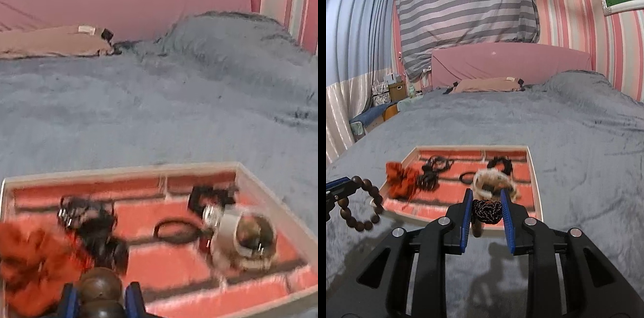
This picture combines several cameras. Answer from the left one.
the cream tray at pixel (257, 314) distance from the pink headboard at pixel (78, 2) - 170.0 cm
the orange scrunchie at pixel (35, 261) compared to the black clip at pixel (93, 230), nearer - The orange scrunchie
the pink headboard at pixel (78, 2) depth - 155.4 cm
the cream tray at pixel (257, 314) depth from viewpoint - 23.9 cm
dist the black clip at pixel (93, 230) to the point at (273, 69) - 90.9 cm
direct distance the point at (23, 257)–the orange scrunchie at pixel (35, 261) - 1.1 cm
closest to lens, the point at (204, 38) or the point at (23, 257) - The point at (23, 257)
